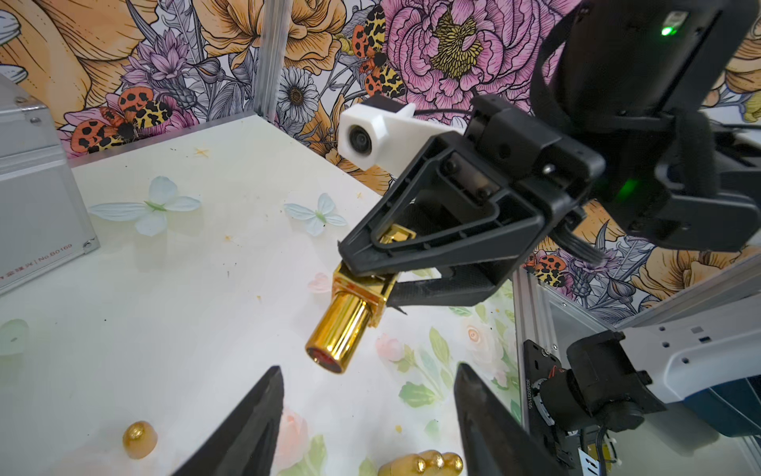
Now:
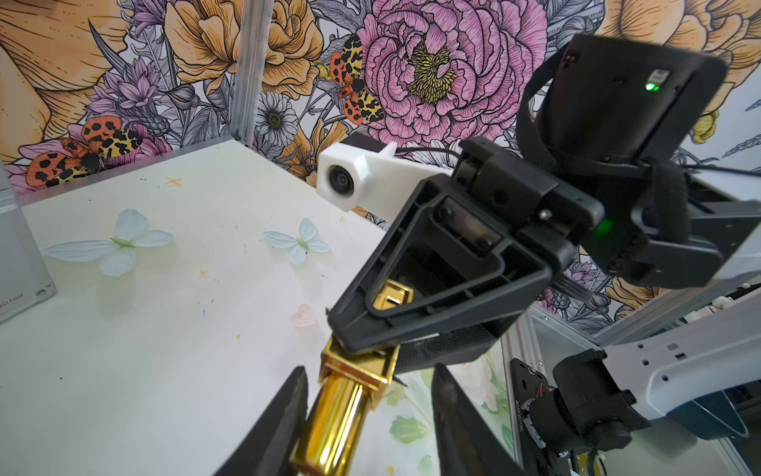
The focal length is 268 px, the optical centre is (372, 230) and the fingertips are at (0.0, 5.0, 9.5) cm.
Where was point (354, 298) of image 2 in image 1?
[362, 234]
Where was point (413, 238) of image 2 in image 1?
[420, 190]
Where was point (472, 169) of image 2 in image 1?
[481, 126]
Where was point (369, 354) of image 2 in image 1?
[372, 279]
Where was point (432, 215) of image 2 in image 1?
[439, 168]
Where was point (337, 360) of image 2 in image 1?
[345, 280]
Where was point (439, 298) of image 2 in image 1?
[436, 237]
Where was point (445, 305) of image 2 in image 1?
[441, 244]
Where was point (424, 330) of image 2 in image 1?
[420, 262]
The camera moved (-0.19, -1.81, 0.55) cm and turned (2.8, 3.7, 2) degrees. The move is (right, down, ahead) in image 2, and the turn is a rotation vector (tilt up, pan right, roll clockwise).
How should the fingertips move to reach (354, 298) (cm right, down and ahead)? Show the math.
In image 1: (362, 234)
Lens distortion: small
With the camera's turn undone = (362, 234) rotated by (-2.8, -3.7, -2) degrees = (345, 248)
Disparity in y = 248 - 298 = -50 px
Pixels from centre = 248 - 230 = 18 px
Depth = (focal length * move down - pixels from centre * move ahead) / disparity = (268 * (-1.81) - 18 * 0.55) / (-50) = (-485.08 - 9.9) / (-50) = -494.98 / (-50) = 9.9 cm
Right of the camera = (x - centre x) * depth / focal length = (354 - 372) * 9.9 / 268 = -0.7 cm
Down from the camera = (y - centre y) * depth / focal length = (298 - 230) * 9.9 / 268 = 2.5 cm
From the fingertips = (right, down, depth) - fingertips = (-0.7, 2.5, 9.9) - (0.0, 5.0, 9.5) = (-0.7, -2.5, 0.4) cm
Between the fingers? no
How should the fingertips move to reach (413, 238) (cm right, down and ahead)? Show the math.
In image 1: (420, 190)
Lens distortion: small, but non-square pixels can throw off triangulation
Estimated depth ~ 12.4 cm
Right of the camera = (x - centre x) * depth / focal length = (413 - 372) * 12.4 / 268 = 1.9 cm
Down from the camera = (y - centre y) * depth / focal length = (238 - 230) * 12.4 / 268 = 0.4 cm
From the fingertips = (right, down, depth) - fingertips = (1.9, 0.4, 12.4) - (0.0, 5.0, 9.5) = (1.9, -4.6, 2.9) cm
Between the fingers? no
